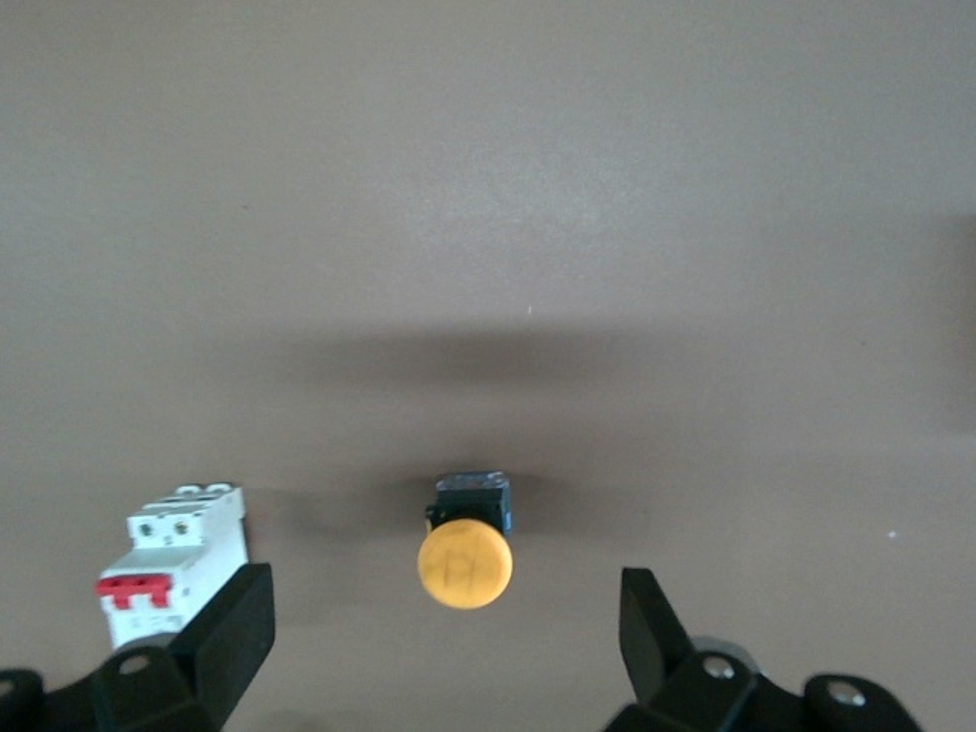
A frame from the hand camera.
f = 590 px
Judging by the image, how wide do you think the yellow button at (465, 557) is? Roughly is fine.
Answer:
39 millimeters.
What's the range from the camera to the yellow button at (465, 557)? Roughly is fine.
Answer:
243 millimeters.
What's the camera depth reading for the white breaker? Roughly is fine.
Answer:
283 millimeters.
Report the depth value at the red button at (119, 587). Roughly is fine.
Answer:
256 millimeters.
